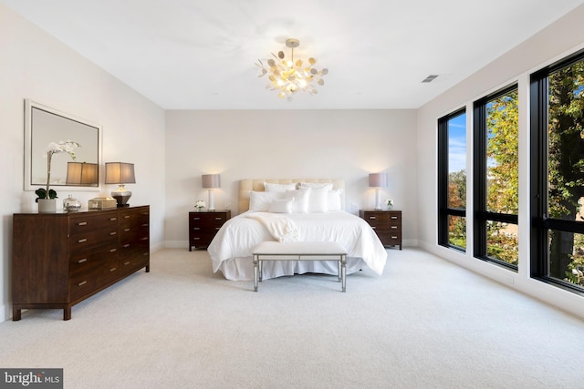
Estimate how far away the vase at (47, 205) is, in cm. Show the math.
Endpoints: (37, 205), (56, 205)
Actual span ≈ 17.7 cm
Apparent span = 56 − 37 = 19 px
Focal length ≈ 290 px
Depth = focal length × actual span ÷ apparent span = 290 × 17.7 ÷ 19 = 270.2 cm
